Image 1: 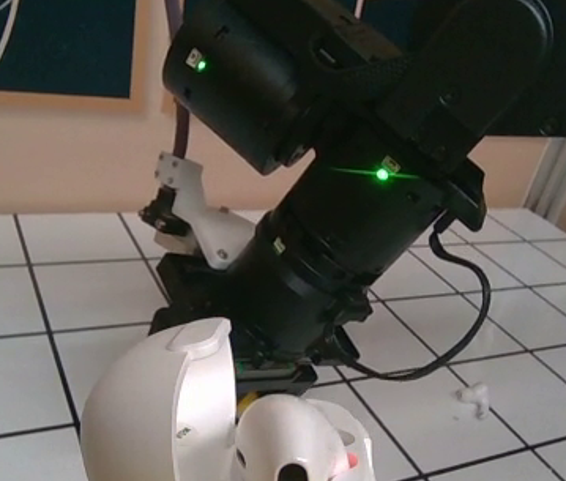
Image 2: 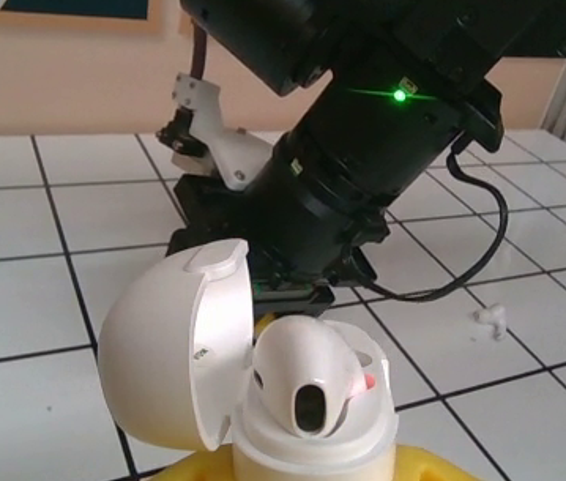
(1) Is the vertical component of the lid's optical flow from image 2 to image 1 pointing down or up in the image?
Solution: Down.
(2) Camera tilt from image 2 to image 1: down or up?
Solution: Up.
